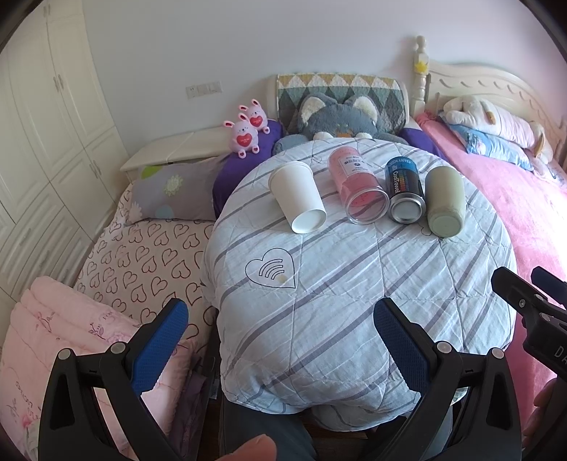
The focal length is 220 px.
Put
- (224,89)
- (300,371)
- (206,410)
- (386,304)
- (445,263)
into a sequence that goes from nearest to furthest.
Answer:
(386,304), (300,371), (445,263), (206,410), (224,89)

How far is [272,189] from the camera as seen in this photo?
34.1 cm

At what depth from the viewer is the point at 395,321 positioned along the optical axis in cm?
8.3

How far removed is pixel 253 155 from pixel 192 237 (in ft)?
1.467

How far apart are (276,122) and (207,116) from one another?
0.597 metres

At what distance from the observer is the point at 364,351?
7.88 inches

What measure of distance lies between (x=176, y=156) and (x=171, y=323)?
130.9 centimetres

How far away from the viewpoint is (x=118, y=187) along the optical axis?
5.015 feet

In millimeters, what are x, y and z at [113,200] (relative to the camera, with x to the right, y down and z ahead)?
(-1439, -265, 1481)

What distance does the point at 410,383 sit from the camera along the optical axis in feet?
0.205

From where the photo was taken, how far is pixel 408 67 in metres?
0.857

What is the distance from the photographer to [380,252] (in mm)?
285

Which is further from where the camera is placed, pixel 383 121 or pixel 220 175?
pixel 383 121

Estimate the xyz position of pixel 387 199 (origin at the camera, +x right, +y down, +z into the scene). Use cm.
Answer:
(15.0, -4.5, 29.9)

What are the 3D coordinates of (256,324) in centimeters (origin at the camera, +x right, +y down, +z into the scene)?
(-3.1, 10.7, 23.9)

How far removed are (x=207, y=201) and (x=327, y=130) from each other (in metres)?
0.623

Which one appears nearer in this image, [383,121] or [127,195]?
[383,121]

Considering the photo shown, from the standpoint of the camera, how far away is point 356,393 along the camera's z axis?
176 mm

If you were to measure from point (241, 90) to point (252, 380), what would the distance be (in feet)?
4.619

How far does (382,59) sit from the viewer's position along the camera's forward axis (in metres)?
0.867

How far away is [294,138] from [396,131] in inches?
20.69

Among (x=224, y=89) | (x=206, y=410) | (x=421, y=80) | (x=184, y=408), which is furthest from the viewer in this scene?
(x=224, y=89)
